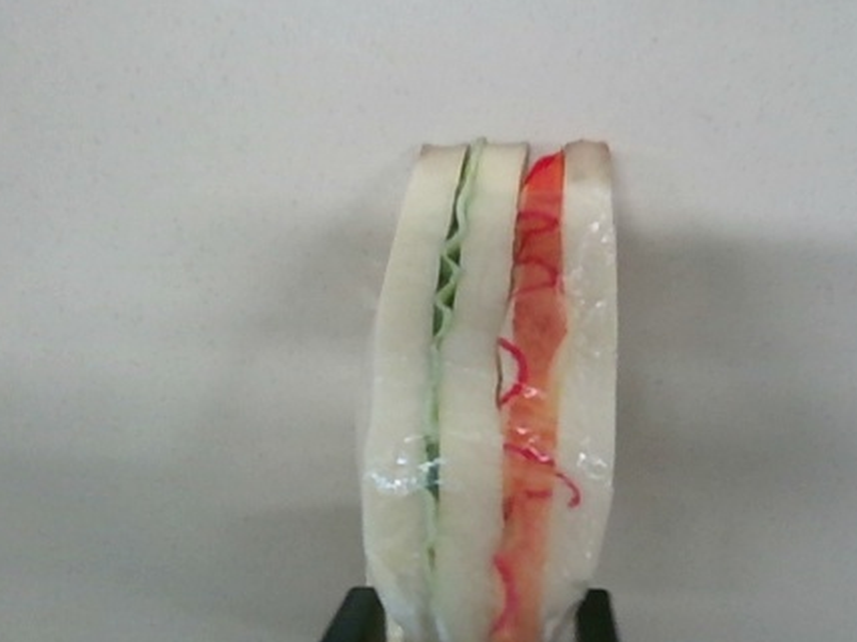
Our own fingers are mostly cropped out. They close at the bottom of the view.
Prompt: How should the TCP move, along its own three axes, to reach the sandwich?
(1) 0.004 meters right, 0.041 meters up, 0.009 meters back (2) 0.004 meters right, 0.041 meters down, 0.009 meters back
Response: 1

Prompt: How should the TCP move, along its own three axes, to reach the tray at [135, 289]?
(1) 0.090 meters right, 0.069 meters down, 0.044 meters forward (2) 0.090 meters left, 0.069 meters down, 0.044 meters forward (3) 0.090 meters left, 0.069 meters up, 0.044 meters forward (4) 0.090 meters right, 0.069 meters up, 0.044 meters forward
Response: 3

